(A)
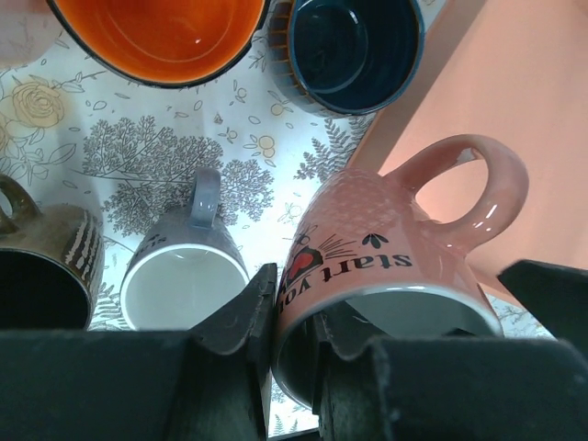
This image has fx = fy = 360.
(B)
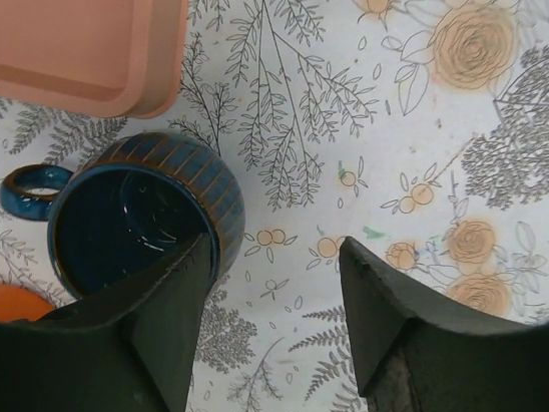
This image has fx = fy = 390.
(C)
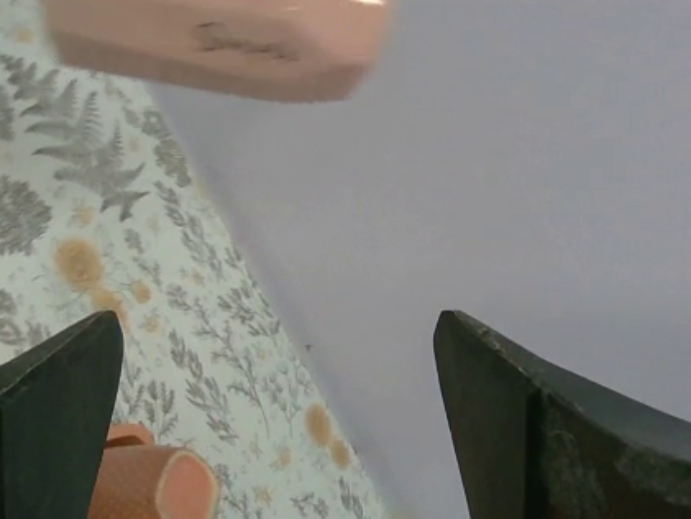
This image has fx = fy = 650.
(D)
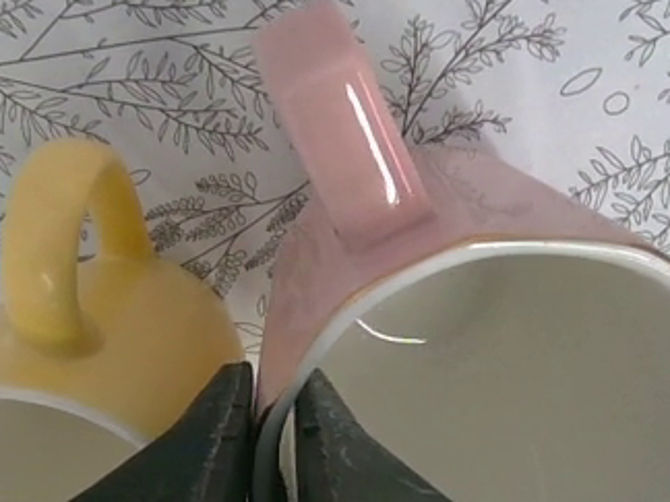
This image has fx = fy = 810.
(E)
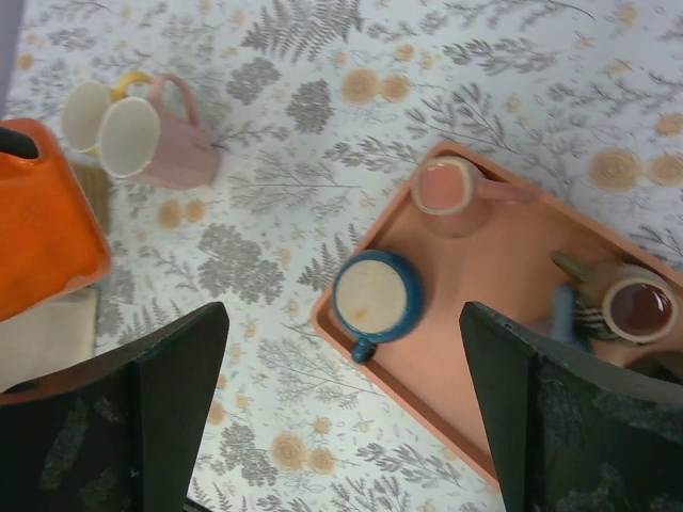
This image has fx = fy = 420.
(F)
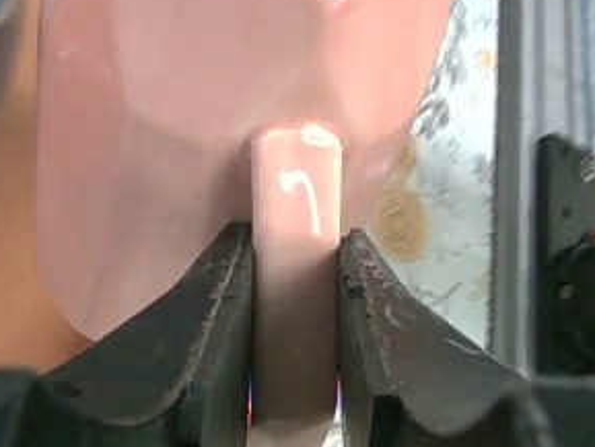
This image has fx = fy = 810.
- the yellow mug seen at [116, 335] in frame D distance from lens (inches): 6
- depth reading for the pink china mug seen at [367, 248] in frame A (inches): 4
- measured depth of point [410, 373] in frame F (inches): 3
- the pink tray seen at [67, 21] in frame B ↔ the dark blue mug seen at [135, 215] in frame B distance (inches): 4
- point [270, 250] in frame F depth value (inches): 5
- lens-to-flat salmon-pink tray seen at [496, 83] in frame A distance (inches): 11
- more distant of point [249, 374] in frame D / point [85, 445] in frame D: point [85, 445] in frame D
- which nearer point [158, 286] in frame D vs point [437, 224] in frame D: point [437, 224] in frame D
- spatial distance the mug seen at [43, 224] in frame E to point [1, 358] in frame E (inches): 17
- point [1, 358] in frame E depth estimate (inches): 19
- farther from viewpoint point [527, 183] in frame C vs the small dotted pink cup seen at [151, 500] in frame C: point [527, 183] in frame C
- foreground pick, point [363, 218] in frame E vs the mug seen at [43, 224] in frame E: mug seen at [43, 224] in frame E
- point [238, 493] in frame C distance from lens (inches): 20
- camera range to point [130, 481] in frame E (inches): 3
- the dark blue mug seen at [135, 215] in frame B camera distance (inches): 8
